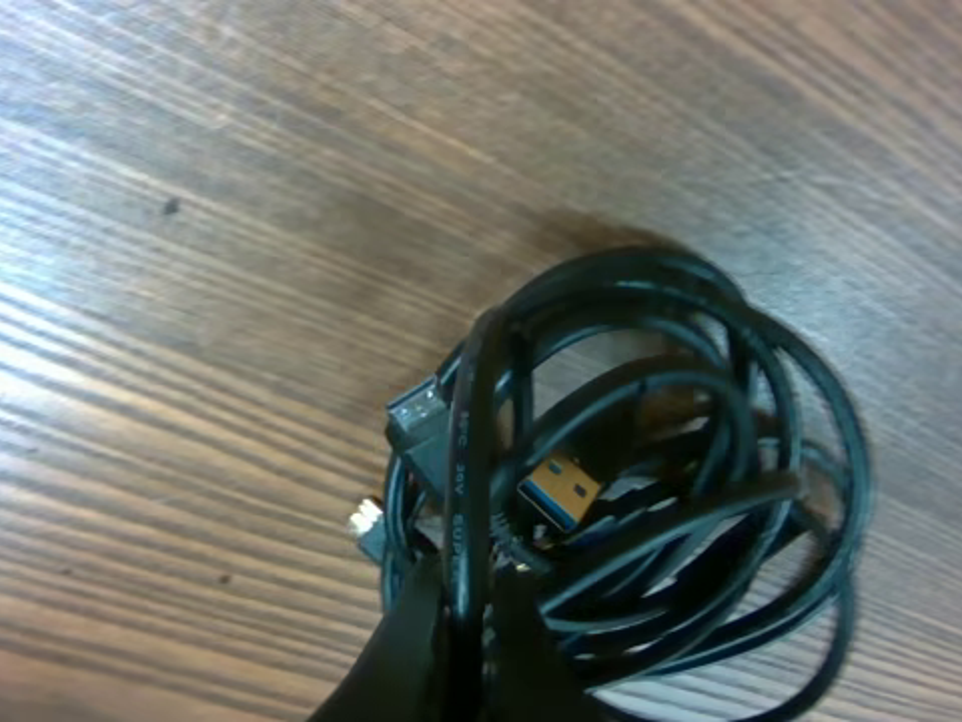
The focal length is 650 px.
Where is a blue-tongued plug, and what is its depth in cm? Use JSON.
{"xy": [560, 488], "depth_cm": 16.1}
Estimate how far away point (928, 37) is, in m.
0.150
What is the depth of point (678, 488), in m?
0.174
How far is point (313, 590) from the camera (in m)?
0.198
